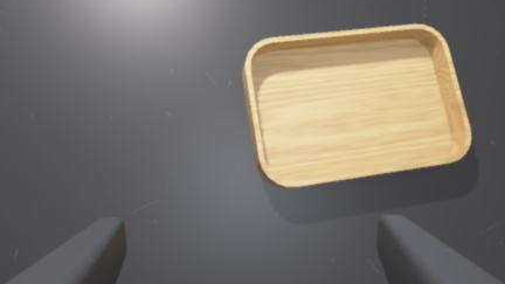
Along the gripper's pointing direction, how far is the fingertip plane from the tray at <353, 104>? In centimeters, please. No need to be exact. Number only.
27

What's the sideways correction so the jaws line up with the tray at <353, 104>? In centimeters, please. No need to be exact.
right: 9

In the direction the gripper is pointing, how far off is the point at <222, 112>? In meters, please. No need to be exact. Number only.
0.26

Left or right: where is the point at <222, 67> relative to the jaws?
left

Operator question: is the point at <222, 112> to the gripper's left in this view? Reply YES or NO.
YES

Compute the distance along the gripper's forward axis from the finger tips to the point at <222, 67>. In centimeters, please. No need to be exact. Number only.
28

